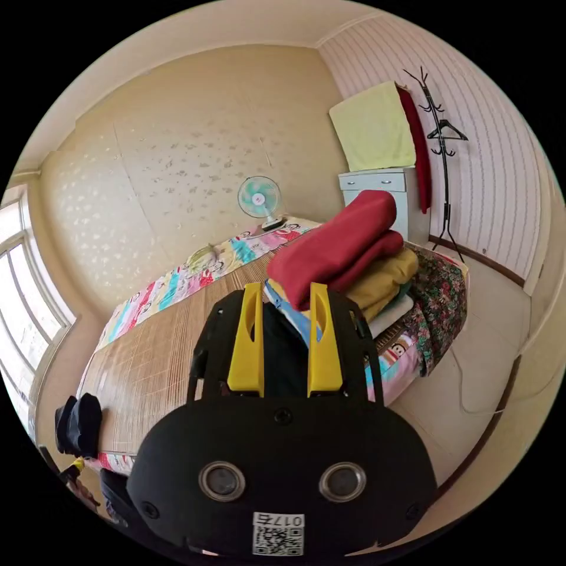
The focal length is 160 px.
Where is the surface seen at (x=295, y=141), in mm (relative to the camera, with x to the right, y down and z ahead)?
(122, -1653, 1430)

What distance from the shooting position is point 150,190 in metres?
1.15

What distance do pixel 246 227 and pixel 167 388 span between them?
164.7cm

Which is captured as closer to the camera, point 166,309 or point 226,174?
point 166,309

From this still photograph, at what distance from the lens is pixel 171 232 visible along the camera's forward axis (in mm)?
1418

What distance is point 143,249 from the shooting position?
1.35 m

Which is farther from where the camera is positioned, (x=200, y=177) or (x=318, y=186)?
(x=318, y=186)

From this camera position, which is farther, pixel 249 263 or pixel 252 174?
pixel 252 174

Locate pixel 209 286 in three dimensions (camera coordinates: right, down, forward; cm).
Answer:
(-45.8, -0.9, 95.2)

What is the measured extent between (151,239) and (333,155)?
7.646 ft

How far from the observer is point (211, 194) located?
1436mm

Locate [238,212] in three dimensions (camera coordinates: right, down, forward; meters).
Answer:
(-0.489, -0.801, 1.619)

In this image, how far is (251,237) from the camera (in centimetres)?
148.6

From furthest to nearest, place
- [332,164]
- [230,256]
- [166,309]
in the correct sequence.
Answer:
1. [332,164]
2. [230,256]
3. [166,309]

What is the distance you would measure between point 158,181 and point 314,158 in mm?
1732

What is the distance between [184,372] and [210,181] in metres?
1.69

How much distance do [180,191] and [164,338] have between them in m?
1.43

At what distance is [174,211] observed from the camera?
1.35m

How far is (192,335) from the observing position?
24.45 inches

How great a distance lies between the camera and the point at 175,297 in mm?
1011

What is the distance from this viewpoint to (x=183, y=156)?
114.1 centimetres

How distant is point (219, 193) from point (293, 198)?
836 mm

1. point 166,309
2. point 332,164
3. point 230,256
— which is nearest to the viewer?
point 166,309
